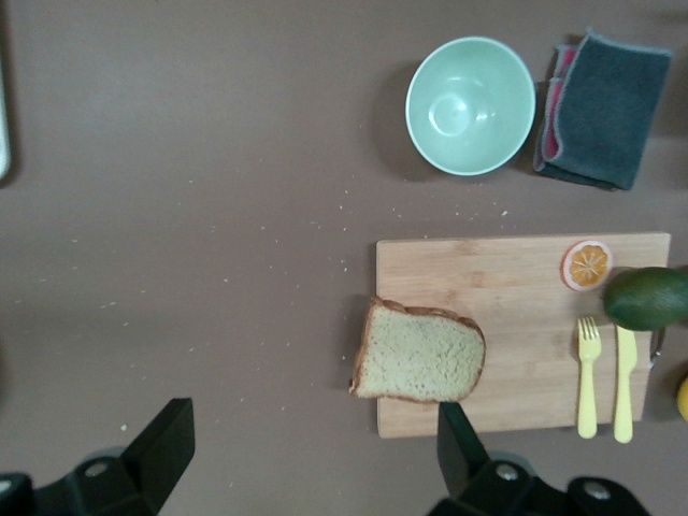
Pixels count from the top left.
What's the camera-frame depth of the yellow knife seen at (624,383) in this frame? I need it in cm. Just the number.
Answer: 49.5
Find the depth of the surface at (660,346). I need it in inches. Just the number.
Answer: 19.7
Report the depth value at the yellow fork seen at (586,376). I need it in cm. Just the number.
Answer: 49.0
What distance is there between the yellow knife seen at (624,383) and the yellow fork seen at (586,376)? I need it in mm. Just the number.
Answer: 50
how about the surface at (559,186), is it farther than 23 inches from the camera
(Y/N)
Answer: N
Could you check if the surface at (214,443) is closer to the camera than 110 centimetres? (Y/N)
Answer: Y
